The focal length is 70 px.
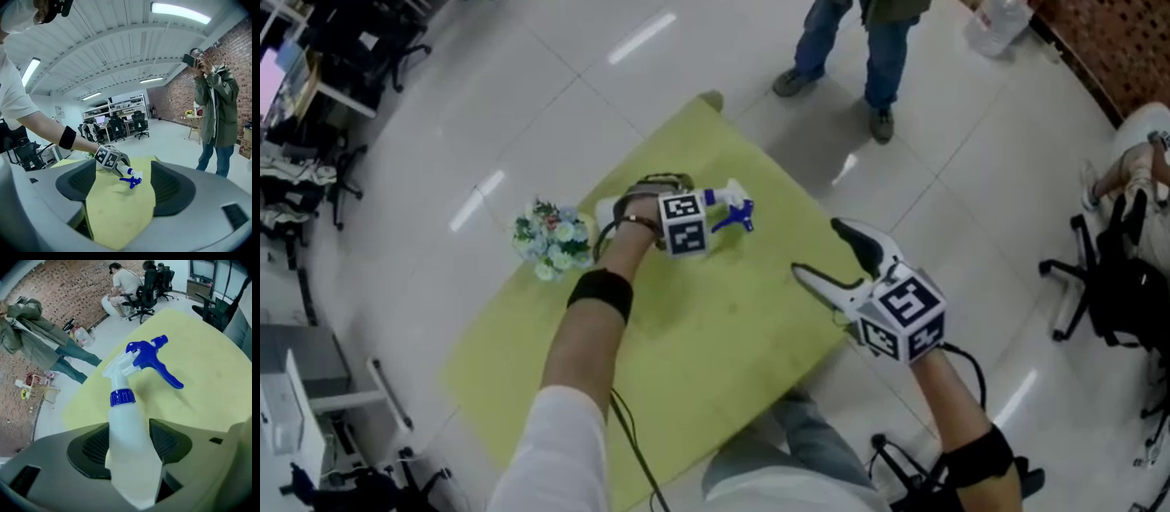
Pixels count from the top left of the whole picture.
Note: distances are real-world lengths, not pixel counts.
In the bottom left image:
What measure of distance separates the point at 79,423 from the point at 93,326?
8.406ft

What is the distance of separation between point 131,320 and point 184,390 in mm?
1875

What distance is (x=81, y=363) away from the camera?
4.709 ft

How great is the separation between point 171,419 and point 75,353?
86.7 centimetres

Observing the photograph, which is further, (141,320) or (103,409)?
(141,320)

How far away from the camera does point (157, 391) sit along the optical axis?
147 mm

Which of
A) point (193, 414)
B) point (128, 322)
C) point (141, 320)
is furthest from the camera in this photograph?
point (128, 322)

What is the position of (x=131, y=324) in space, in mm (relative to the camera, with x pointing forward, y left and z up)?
(1274, -96, 1292)

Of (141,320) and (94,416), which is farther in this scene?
(141,320)

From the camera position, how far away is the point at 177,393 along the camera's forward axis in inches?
5.23

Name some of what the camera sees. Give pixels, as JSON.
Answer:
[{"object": "white spray bottle", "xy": [124, 422]}]

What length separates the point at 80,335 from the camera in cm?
124.7

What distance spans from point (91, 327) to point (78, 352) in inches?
72.06

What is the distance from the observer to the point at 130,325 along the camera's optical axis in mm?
1267

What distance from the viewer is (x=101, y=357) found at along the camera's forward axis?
4.104ft

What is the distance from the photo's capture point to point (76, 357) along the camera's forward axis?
0.673 m

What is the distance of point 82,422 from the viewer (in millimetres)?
190

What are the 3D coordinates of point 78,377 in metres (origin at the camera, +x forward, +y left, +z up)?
(0.774, 0.546, 0.096)
